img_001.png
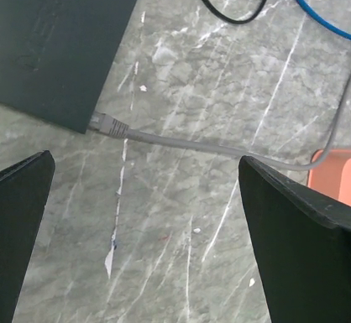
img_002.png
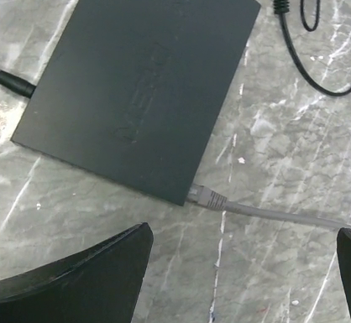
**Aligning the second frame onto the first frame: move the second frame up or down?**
Up.

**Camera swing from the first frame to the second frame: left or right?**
Left.

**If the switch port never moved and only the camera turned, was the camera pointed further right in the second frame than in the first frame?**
No.

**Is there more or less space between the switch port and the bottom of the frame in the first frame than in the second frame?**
More.

